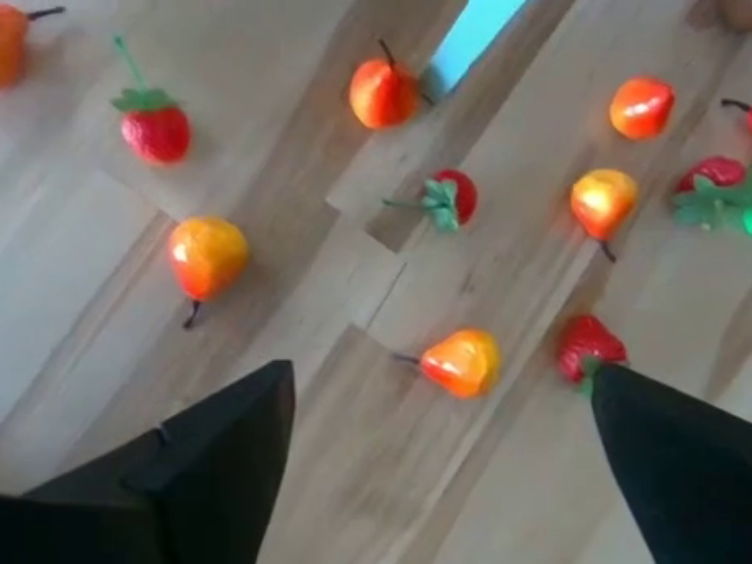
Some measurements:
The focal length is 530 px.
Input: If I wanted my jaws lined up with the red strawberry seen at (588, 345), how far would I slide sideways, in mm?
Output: 87 mm right, more or less.
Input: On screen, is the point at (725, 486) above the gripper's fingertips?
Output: No.
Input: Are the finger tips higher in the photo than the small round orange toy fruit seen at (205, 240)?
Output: No.
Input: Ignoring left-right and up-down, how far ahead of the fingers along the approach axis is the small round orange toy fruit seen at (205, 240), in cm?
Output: It's 11.3 cm.
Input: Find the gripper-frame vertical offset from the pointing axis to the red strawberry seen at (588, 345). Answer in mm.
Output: Shift 57 mm down.
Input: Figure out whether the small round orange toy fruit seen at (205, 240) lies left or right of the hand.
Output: Left!
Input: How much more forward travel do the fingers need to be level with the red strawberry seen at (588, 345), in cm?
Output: Roughly 14.5 cm ahead of the tips.
